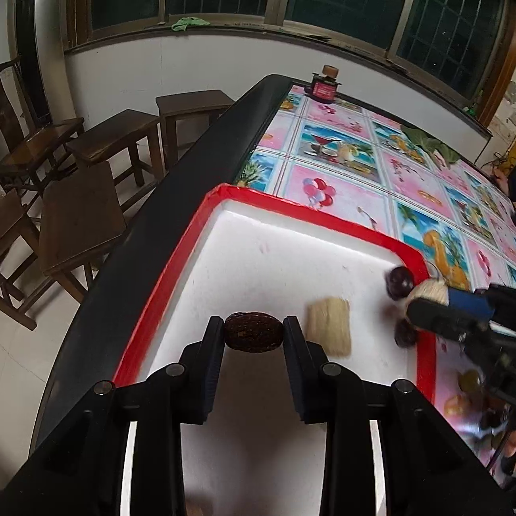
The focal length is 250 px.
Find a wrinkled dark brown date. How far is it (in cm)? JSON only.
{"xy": [253, 332], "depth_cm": 11.5}
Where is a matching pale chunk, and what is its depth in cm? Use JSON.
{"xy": [329, 326], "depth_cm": 14.1}
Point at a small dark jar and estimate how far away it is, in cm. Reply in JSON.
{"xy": [324, 85], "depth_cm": 41.2}
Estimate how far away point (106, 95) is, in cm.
113.0
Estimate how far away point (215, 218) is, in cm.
21.0
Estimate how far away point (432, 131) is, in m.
0.962
